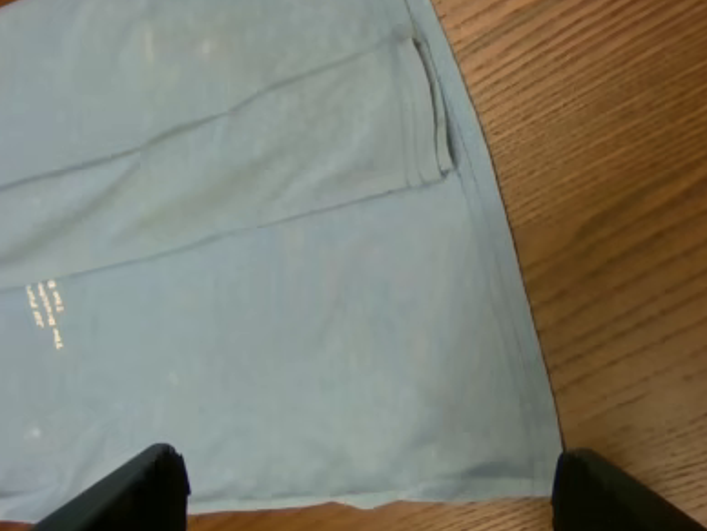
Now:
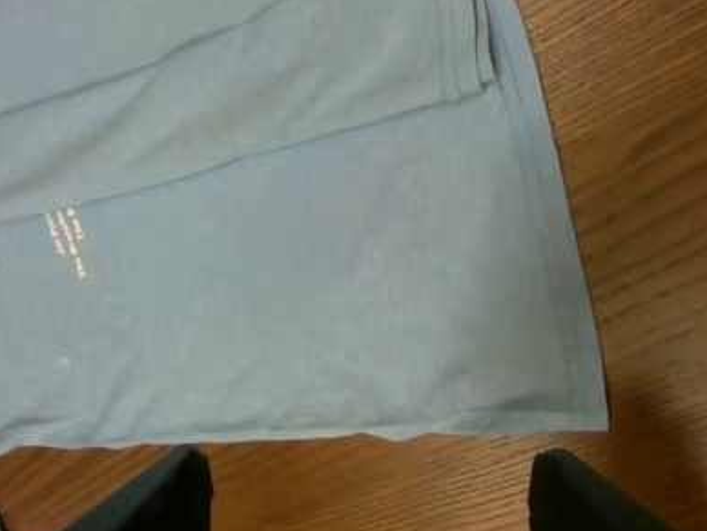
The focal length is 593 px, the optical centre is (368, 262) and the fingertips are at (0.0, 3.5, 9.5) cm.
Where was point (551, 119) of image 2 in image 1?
[504, 203]
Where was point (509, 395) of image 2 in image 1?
[473, 462]
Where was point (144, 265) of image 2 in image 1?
[122, 336]
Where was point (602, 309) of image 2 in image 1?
[557, 378]
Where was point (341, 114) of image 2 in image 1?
[314, 196]
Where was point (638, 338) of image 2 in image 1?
[592, 405]
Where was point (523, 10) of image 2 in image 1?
[477, 107]
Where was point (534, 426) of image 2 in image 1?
[498, 492]
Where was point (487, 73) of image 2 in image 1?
[446, 163]
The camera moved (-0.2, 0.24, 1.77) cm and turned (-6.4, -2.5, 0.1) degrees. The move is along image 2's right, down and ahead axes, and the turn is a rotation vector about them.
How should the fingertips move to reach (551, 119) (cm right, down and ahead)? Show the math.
Same point in image 1: (504, 203)
Lens distortion: small
Corrected for the turn = (504, 203) rotated by (6.4, 2.5, -0.1) degrees = (534, 134)
Parallax in x = 534 − 551 = -17 px
Pixels from centre = 534 − 368 = 166 px
Depth = (focal length × move right − pixels from centre × move ahead) / parallax = (593 × (-0.2) − 166 × 1.77) / (-17) = (-118.6 − 293.82) / (-17) = -412.42 / (-17) = 24.3 cm
Right of the camera = (x − centre x) × depth / focal length = (551 − 368) × 24.3 / 593 = 7.5 cm
Down from the camera = (y − centre y) × depth / focal length = (119 − 262) × 24.3 / 593 = -5.9 cm
From the fingertips = (right, down, depth) − fingertips = (7.5, -5.9, 24.3) − (0.0, 3.5, 9.5) = (7.5, -9.4, 14.8) cm
Between the fingers? no
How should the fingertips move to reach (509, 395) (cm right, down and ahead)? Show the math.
Same point in image 1: (473, 462)
Lens distortion: small
Corrected for the turn = (473, 462) rotated by (6.4, 2.5, -0.1) degrees = (497, 392)
Parallax in x = 497 − 509 = -12 px
Pixels from centre = 497 − 368 = 129 px
Depth = (focal length × move right − pixels from centre × move ahead) / parallax = (593 × (-0.2) − 129 × 1.77) / (-12) = (-118.6 − 228.33) / (-12) = -346.93 / (-12) = 28.9 cm
Right of the camera = (x − centre x) × depth / focal length = (509 − 368) × 28.9 / 593 = 6.9 cm
Down from the camera = (y − centre y) × depth / focal length = (395 − 262) × 28.9 / 593 = 6.5 cm
From the fingertips = (right, down, depth) − fingertips = (6.9, 6.5, 28.9) − (0.0, 3.5, 9.5) = (6.9, 3.0, 19.4) cm
Between the fingers? no
